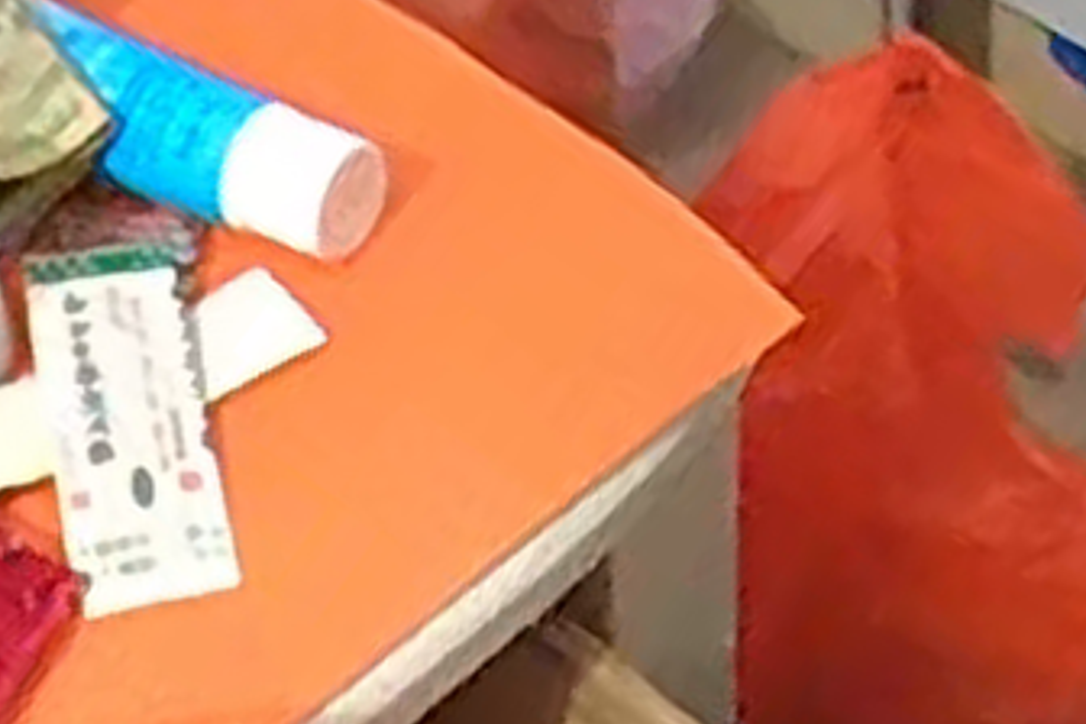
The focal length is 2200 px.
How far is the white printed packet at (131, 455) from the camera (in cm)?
44.3
